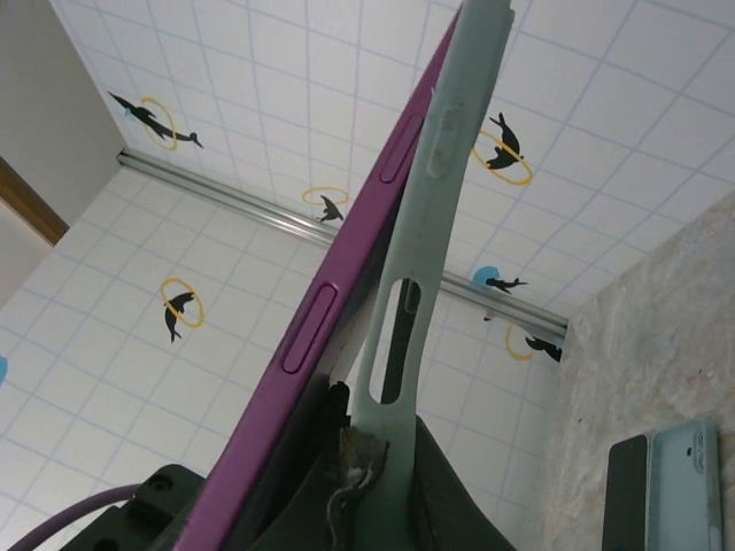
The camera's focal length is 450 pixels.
<question>What's the z-distance of the point at column 46, row 106 from the camera?</question>
<answer>169 centimetres</answer>
<question>What's the z-distance of the point at column 36, row 184 from the camera?</question>
<answer>188 centimetres</answer>
<question>What's the z-distance of the point at column 90, row 131 from the camera?</question>
<answer>190 centimetres</answer>
<question>What's the z-distance of the point at column 285, row 238 from the camera?</question>
<answer>90 centimetres</answer>
<question>What's the z-distance of the point at column 333, row 60 from the camera?</question>
<answer>56 centimetres</answer>
<question>What's the z-distance of the point at column 330, row 49 from the camera?</question>
<answer>55 centimetres</answer>
